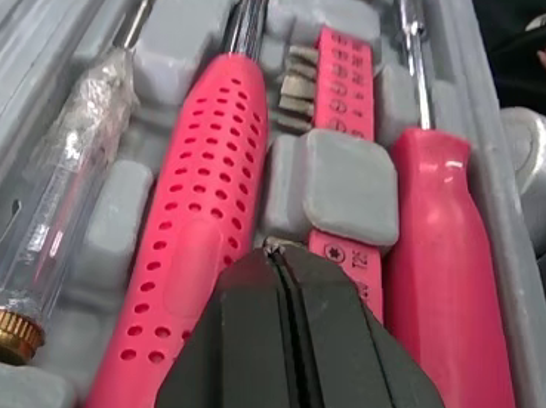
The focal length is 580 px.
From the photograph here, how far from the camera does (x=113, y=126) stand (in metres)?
0.12

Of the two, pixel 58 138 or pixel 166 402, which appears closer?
pixel 166 402

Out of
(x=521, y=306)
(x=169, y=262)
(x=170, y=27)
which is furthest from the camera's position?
(x=170, y=27)

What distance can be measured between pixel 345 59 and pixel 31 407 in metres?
0.12

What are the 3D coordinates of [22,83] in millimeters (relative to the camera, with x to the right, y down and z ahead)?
(-49, -24, 111)

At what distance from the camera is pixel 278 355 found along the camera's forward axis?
2.52 inches

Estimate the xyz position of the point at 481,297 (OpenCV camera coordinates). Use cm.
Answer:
(4.0, 1.8, 11.6)

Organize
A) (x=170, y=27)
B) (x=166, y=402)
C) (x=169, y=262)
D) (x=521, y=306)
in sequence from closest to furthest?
(x=166, y=402)
(x=169, y=262)
(x=521, y=306)
(x=170, y=27)

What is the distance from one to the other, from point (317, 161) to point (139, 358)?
2.27 inches

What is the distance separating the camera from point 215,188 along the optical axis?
11.2 cm

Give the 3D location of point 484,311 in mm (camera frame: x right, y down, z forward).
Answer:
(40, 21, 114)

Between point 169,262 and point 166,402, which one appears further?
point 169,262

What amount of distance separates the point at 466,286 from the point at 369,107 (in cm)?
5.4

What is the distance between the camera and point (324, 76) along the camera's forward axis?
15.1cm

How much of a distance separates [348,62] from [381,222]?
0.183ft

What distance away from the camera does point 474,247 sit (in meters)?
0.12

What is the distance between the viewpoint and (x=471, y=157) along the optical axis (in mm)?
152

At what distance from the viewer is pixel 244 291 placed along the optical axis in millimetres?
76

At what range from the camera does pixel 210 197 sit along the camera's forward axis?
11.0cm

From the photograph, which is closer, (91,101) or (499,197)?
(91,101)

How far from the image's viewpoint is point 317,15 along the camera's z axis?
0.548 feet

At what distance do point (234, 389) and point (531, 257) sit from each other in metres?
0.10
